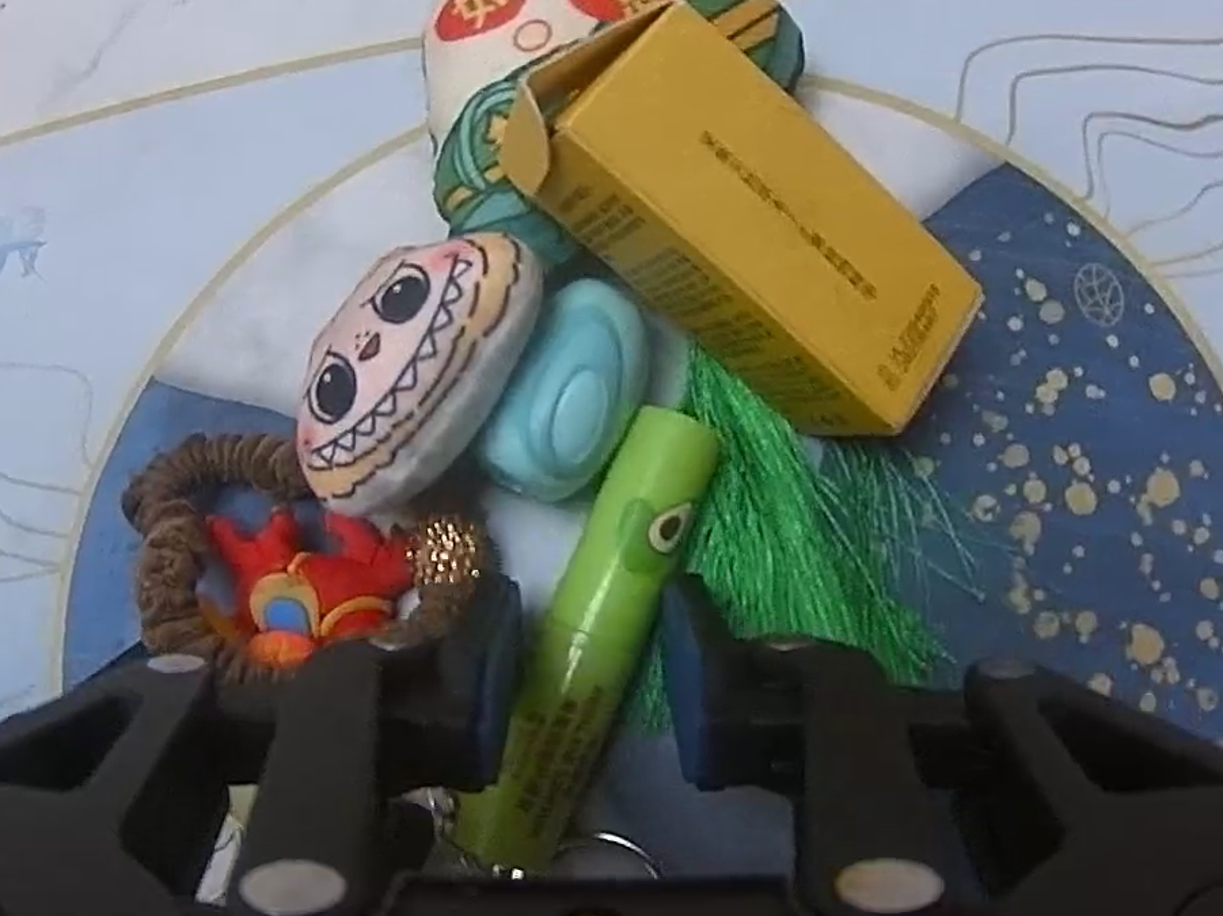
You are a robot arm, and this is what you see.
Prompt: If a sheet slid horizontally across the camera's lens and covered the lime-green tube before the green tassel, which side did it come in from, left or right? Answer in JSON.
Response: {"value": "left"}

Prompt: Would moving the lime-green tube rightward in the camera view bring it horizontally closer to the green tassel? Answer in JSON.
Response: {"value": "yes"}

